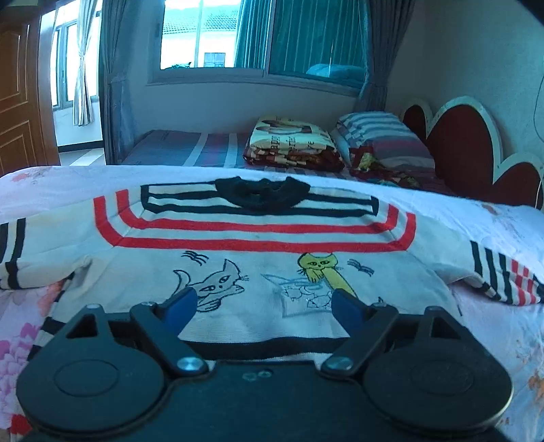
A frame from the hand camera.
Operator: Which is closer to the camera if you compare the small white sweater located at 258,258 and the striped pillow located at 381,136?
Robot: small white sweater
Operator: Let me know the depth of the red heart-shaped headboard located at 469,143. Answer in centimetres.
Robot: 105.2
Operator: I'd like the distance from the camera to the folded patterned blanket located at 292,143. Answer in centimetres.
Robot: 118.8
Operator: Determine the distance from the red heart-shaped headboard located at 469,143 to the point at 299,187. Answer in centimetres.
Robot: 137.6
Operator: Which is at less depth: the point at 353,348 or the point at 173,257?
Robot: point at 353,348
